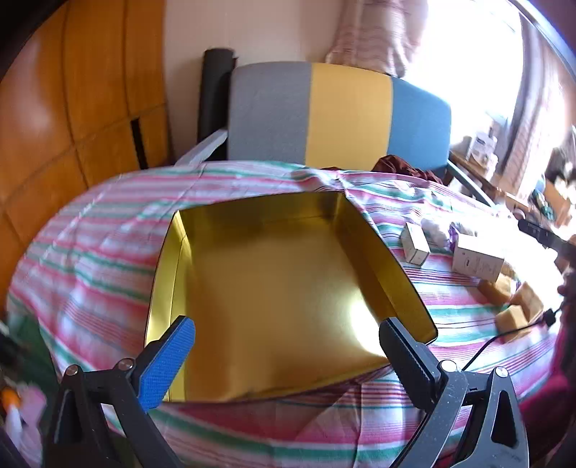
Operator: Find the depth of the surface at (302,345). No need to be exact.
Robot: 8 inches
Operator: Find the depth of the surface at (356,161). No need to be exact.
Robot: 36 inches
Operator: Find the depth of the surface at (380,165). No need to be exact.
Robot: 27 inches
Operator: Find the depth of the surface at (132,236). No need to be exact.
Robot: 13 inches
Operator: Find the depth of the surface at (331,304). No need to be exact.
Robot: 10 inches
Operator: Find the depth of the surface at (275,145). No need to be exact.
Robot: 36 inches
